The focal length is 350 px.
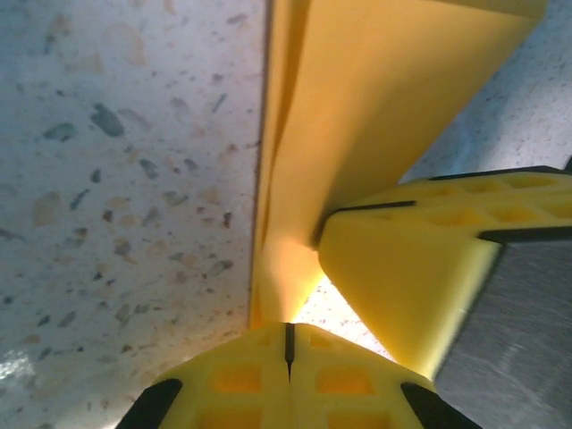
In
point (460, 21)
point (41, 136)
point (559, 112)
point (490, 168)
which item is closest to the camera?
point (41, 136)

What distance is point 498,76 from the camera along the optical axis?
0.388 ft

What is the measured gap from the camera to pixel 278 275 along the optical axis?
9.0cm

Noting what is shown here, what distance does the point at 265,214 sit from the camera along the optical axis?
76 millimetres

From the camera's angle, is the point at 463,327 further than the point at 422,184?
No

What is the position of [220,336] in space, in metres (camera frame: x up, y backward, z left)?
(-0.031, -0.087, 0.016)

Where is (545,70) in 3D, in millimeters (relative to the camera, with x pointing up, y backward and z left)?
(60, -143, -108)

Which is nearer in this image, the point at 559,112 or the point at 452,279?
the point at 452,279

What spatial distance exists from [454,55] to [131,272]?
0.306 ft

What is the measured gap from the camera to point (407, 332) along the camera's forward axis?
7.3 cm

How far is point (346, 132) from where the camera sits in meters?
0.080

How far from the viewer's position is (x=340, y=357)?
0.235 ft

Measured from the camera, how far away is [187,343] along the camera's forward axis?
80 millimetres

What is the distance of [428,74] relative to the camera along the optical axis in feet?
0.289

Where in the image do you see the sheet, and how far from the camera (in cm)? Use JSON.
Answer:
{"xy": [393, 98], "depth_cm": 8.4}

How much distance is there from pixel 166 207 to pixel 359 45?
0.049m

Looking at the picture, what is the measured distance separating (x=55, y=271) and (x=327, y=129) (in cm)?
5.7

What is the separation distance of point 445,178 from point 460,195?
16 millimetres
